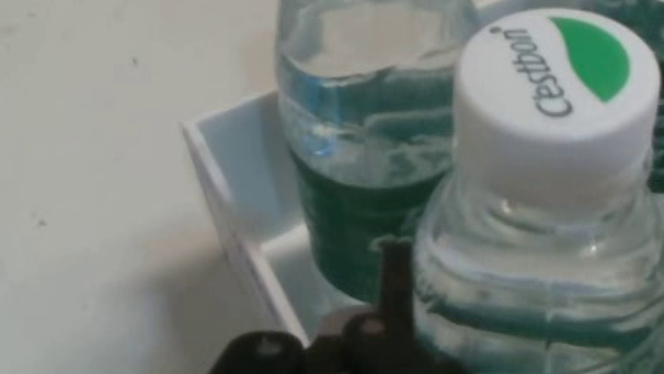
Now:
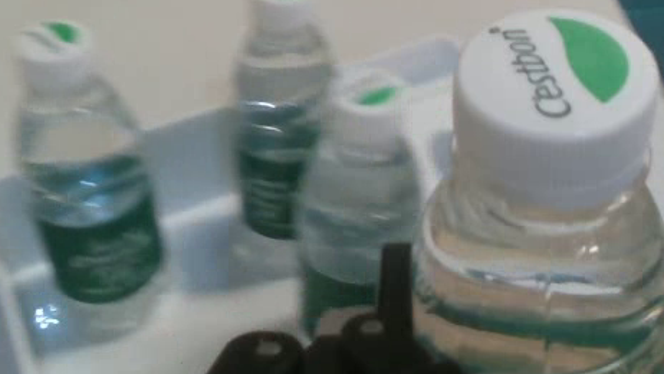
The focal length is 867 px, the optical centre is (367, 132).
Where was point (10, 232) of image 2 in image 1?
[237, 188]
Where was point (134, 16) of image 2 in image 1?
out of view
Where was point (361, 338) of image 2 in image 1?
on the gripper
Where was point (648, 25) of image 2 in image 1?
out of view
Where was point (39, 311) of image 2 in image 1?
hidden
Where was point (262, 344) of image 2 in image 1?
on the gripper
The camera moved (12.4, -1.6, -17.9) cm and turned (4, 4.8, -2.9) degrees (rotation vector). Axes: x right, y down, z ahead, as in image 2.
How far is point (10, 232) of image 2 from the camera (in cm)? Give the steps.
Same point in image 1: (237, 188)
Lens distortion: small
Without the rotation = (237, 188) rotated by (-4, -4.8, 2.9) degrees = (156, 242)
Disparity in x = 156 − 10 = 146 px
Pixels from centre = 156 − 367 = -211 px
Depth = (focal length × move right − pixels from centre × move ahead) ÷ disparity = (867 × 12.4 − (-211) × (-17.9)) ÷ 146 = (10750.8 − 3776.9) ÷ 146 = 6973.9 ÷ 146 = 47.8 cm
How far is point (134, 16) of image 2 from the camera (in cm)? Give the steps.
Same point in image 1: out of view, so can't triangulate
Depth by eye ≈ 71.8 cm
